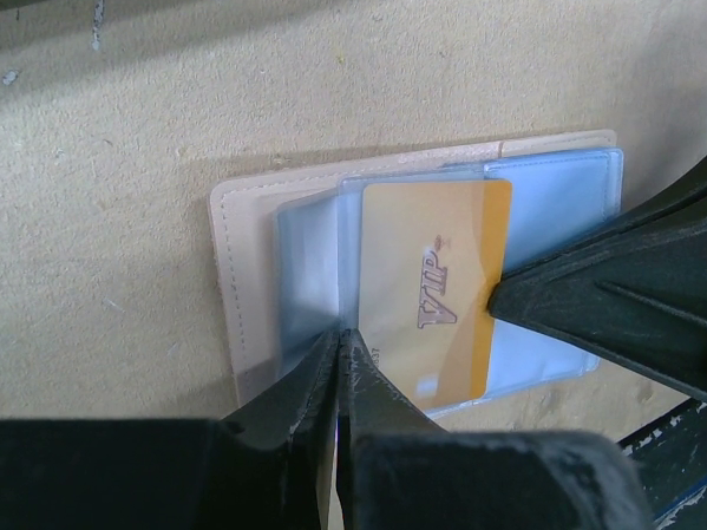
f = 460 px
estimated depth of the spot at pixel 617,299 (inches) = 6.0
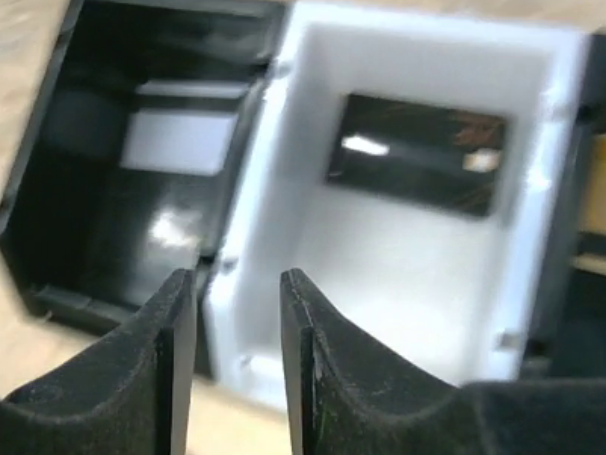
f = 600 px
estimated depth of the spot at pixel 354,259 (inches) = 12.3
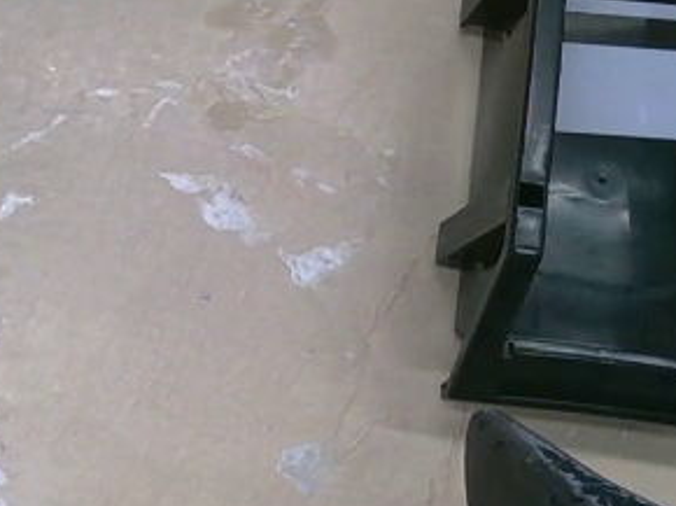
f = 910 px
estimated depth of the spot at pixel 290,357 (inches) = 12.4
